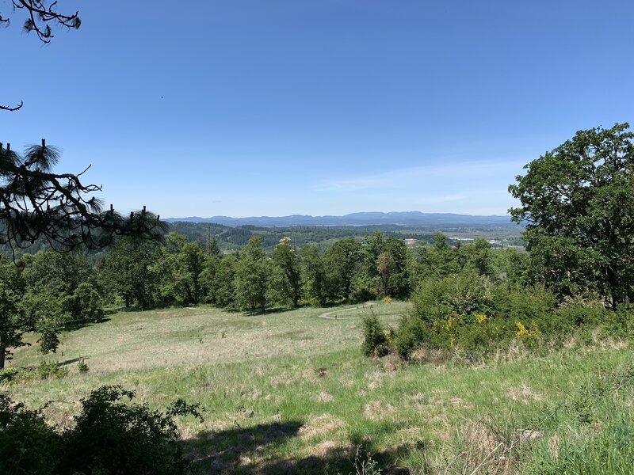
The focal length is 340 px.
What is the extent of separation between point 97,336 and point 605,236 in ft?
175

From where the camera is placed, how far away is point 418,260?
72375mm

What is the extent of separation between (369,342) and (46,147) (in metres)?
14.6

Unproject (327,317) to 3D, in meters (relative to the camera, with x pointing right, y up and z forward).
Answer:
(1.52, -11.39, 48.47)

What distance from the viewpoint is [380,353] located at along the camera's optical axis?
16000 millimetres

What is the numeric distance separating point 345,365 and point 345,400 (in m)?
5.35

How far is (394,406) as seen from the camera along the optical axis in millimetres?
8727

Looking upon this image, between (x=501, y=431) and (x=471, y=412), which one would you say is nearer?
(x=501, y=431)

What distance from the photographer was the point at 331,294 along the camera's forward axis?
67.6 m

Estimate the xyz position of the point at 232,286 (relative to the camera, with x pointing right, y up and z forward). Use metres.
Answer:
(-16.32, -9.43, 66.19)

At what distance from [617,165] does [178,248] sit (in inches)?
2981

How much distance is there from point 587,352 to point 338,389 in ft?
24.3

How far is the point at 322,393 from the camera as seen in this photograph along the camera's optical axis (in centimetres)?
1091

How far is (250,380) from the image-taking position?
13906mm

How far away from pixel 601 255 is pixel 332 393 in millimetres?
15846

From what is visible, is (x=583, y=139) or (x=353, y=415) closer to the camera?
(x=353, y=415)

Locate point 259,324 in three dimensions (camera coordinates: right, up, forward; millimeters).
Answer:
(-7633, -11634, 45469)

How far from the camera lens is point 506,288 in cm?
1723

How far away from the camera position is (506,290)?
17.4 m

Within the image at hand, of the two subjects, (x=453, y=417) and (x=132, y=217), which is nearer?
(x=132, y=217)

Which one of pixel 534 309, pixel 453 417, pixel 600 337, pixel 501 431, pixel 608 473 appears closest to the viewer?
pixel 608 473

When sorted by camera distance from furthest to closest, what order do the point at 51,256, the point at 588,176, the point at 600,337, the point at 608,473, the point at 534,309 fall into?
the point at 51,256
the point at 588,176
the point at 534,309
the point at 600,337
the point at 608,473

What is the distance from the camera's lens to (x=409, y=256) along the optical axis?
238 ft
